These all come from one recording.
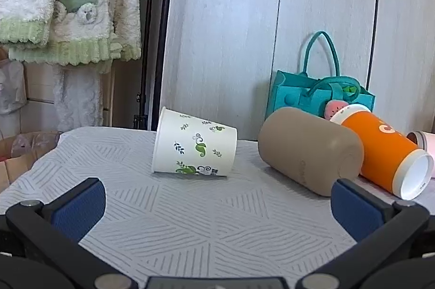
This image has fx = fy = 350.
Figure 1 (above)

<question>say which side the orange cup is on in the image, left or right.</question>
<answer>right</answer>
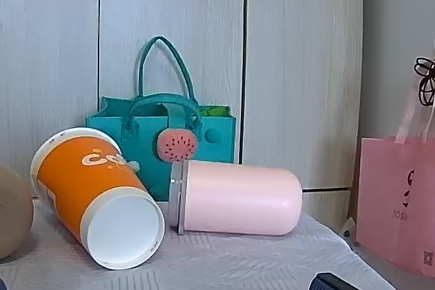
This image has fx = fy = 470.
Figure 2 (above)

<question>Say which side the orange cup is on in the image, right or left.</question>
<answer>left</answer>
